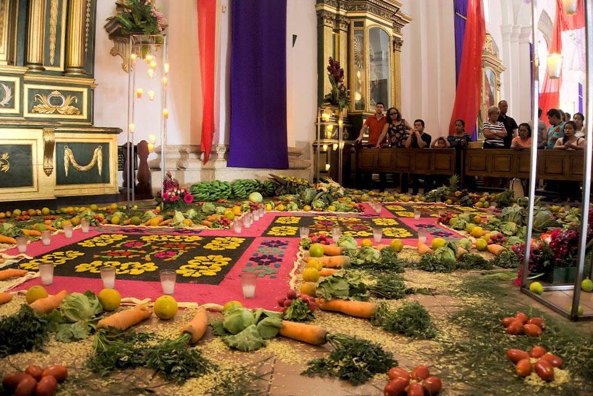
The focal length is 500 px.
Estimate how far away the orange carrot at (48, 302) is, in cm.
242.8
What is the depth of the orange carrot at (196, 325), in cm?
217.6
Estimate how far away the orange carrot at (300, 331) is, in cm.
217.0
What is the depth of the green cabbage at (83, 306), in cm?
235.4
